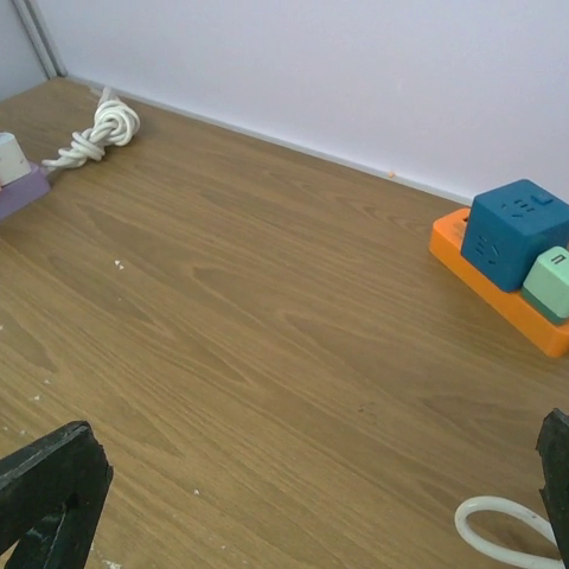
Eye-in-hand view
Question: how far is the cube near <517, 219> in front of gripper along the direction its pointing
(a) 257 millimeters
(b) 527 millimeters
Answer: (a) 257 millimeters

Question: quick check: the cube near <517, 219> left or right of the tool tip
(a) right
(b) left
Answer: (a) right

